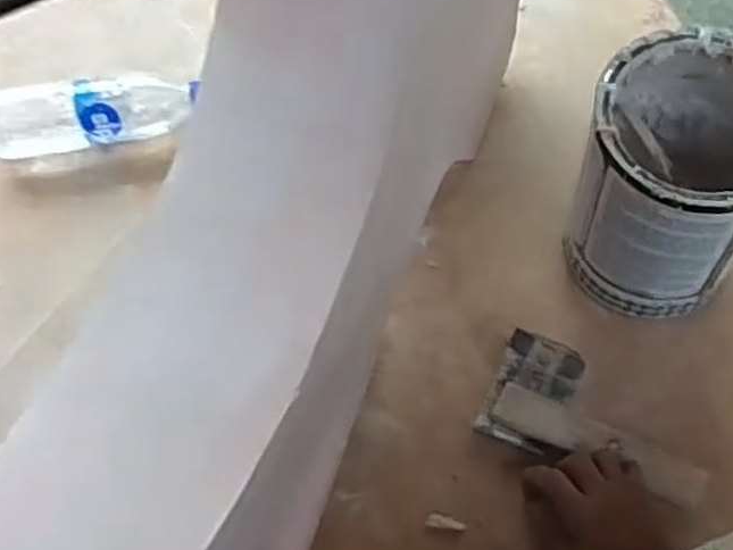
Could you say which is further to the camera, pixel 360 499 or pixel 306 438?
pixel 360 499

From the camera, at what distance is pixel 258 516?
468 mm

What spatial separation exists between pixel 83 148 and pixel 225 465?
508 mm

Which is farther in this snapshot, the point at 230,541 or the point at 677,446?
the point at 677,446

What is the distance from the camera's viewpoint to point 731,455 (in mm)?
658

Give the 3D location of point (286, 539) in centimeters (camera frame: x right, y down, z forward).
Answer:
(-5.3, 18.4, 54.5)

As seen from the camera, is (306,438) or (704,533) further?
(704,533)

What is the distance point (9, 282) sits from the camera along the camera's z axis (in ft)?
2.718

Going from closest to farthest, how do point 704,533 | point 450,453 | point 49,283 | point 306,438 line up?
point 306,438 < point 704,533 < point 450,453 < point 49,283

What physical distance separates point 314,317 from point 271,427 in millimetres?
72

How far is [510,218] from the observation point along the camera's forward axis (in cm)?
78.9

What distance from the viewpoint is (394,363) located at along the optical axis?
28.91 inches

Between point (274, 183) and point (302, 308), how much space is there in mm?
86

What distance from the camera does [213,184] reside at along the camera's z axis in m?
0.526

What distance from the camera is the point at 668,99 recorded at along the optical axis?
2.242 ft

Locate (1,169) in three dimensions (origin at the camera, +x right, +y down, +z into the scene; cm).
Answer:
(-35.5, -9.9, 87.1)

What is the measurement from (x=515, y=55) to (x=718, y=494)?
1.618ft

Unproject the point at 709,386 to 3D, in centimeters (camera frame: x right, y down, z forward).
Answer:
(32.4, 10.5, 69.7)

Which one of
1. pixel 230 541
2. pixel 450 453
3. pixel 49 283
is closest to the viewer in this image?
pixel 230 541

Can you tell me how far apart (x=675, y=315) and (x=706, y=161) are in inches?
5.66

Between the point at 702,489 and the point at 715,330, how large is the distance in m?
0.167

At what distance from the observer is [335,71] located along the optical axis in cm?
52.8

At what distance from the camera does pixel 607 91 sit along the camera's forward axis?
0.595 m
